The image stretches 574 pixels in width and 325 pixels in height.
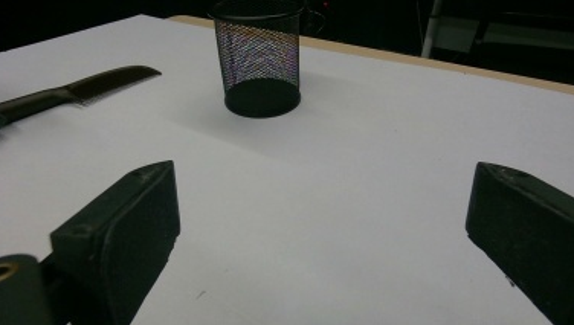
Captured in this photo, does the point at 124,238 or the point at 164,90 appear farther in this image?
the point at 164,90

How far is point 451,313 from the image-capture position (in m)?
0.17

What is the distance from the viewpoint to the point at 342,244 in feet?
0.69

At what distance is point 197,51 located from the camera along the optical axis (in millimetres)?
487

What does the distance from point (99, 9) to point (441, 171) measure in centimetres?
147.1

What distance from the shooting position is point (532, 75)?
903 millimetres

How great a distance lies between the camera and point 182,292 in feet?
0.62

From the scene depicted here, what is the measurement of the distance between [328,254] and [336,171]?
80 millimetres

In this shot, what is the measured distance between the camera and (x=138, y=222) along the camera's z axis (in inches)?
2.71

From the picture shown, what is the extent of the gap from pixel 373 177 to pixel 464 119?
13.7 cm

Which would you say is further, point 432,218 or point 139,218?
point 432,218

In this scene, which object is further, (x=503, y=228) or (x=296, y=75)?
(x=296, y=75)

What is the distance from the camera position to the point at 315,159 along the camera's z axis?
0.923 ft

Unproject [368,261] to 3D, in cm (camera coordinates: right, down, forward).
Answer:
(4.9, 6.0, 20.1)

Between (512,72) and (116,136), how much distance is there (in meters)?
1.03

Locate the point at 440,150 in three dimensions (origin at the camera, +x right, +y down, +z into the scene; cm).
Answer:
(13.4, -1.1, 28.6)

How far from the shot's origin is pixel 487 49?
1.06m
